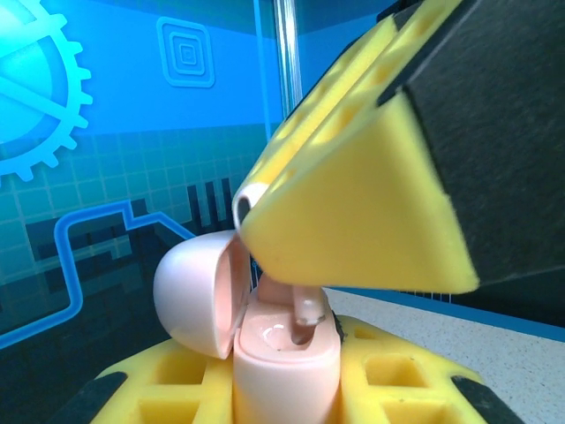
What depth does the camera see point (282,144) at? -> ~8.4 cm
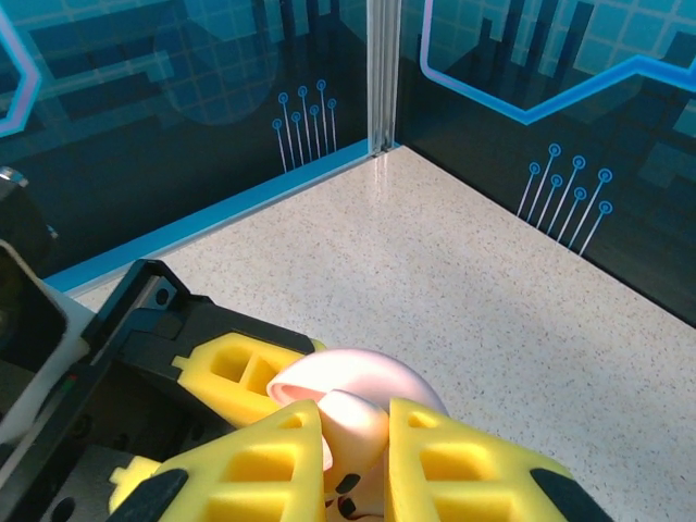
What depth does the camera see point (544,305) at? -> ~54.9 cm
